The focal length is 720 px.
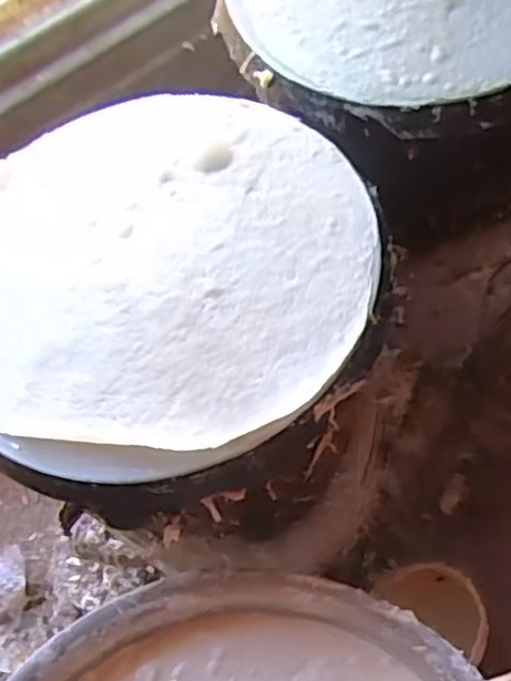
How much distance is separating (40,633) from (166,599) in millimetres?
808

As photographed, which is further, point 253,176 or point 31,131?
point 31,131

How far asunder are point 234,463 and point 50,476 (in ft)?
0.464

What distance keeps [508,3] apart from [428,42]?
91 mm

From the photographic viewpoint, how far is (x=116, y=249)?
64.4 centimetres

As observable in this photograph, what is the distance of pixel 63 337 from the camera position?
61.7cm

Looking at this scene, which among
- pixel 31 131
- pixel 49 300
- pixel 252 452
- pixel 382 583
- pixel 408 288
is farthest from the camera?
pixel 31 131

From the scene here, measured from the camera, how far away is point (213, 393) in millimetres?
557

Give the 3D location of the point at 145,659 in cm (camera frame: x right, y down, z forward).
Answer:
(-10.4, 29.8, 65.0)

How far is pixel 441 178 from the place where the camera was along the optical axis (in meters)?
0.765

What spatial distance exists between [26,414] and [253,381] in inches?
7.06

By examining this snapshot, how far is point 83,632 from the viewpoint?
637mm

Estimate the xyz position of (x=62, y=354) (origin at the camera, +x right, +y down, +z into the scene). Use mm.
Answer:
(-153, 15, 608)

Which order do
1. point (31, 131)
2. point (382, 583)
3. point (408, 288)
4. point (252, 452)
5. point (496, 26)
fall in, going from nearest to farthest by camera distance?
point (252, 452) < point (496, 26) < point (382, 583) < point (408, 288) < point (31, 131)

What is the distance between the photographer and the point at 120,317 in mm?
611

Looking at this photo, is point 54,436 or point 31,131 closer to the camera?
point 54,436

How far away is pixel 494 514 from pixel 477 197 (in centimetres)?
70.1

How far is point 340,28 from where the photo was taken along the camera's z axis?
2.471ft

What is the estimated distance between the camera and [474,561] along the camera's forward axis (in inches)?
48.72

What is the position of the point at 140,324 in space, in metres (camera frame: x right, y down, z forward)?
(-0.090, -0.009, 0.601)

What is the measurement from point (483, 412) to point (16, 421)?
3.321 feet

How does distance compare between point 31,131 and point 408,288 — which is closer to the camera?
point 408,288

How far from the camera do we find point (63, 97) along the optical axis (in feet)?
4.713
